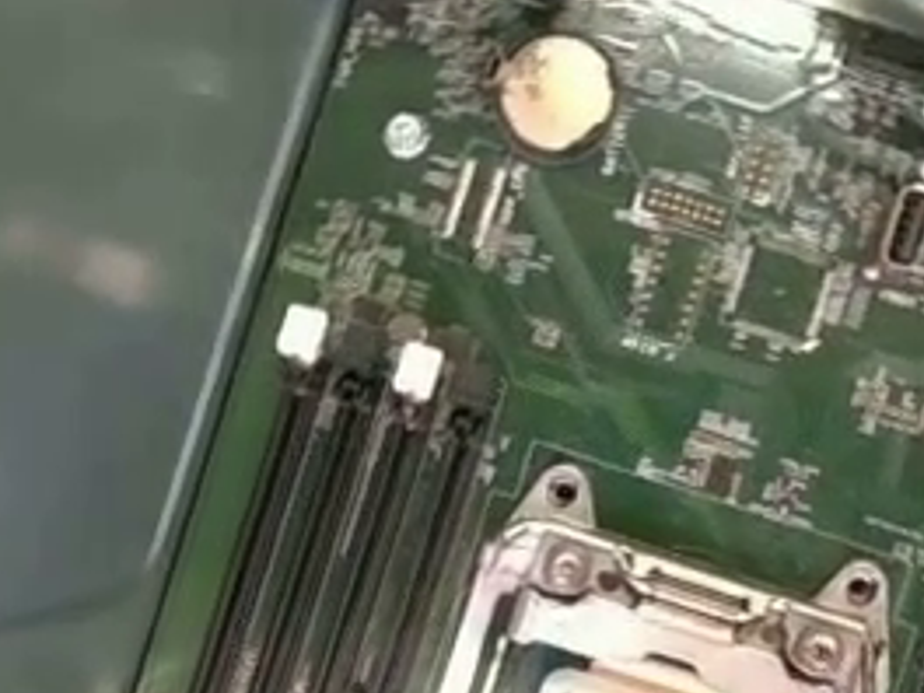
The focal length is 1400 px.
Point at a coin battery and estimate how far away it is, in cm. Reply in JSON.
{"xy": [551, 85], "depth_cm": 24.2}
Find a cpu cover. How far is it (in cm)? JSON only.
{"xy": [680, 589], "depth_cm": 24.3}
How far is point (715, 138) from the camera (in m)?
0.248
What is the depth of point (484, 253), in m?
0.249
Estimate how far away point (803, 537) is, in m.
0.248
